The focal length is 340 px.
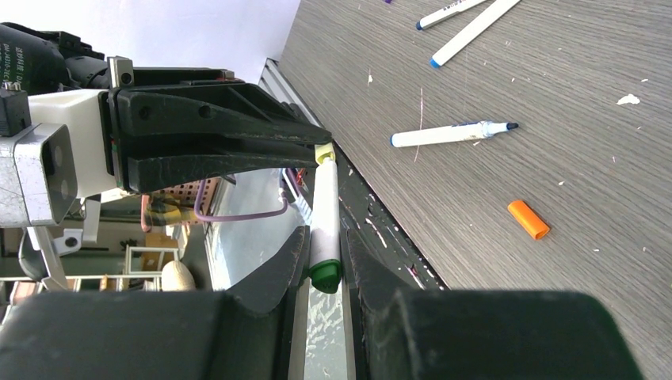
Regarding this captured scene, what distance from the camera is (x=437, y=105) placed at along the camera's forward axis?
34.1 cm

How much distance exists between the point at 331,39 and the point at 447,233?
0.370 meters

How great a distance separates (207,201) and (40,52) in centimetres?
83.6

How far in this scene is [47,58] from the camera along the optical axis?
0.210m

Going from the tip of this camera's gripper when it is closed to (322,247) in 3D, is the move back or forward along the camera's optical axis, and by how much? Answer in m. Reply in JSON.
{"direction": "back", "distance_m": 0.023}

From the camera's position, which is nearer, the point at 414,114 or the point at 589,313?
the point at 589,313

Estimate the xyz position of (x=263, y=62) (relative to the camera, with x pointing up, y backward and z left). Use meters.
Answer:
(0.293, -0.762, 0.152)

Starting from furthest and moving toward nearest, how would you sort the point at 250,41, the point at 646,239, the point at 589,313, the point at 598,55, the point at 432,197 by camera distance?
the point at 250,41 > the point at 432,197 > the point at 598,55 > the point at 646,239 > the point at 589,313

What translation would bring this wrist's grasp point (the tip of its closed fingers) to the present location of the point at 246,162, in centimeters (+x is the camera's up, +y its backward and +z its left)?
(3.8, -7.2, 5.2)

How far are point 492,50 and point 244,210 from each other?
0.618 metres

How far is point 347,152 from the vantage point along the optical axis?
465 millimetres

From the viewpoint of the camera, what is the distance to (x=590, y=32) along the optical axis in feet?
0.766

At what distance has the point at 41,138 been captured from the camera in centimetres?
15.0

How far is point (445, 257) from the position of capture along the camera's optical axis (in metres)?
0.313

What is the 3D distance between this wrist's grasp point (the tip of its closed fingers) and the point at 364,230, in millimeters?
270

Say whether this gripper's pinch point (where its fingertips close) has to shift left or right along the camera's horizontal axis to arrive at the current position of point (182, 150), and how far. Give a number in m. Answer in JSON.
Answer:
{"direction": "left", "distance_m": 0.088}

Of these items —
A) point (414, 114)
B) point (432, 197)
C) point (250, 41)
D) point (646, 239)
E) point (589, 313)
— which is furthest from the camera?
point (250, 41)

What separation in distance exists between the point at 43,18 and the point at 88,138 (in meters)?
0.577

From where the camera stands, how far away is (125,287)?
12.412ft

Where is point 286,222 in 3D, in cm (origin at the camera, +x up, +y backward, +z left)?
(-4.8, -58.8, 7.8)

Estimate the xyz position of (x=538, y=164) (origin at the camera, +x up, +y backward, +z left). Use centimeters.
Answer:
(2.2, -25.4, -15.4)

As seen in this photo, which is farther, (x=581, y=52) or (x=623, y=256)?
(x=581, y=52)

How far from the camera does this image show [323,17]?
56.1cm

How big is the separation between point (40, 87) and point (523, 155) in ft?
1.092

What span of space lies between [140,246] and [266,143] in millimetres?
4785

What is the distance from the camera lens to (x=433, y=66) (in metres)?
0.342

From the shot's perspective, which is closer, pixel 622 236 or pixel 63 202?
pixel 63 202
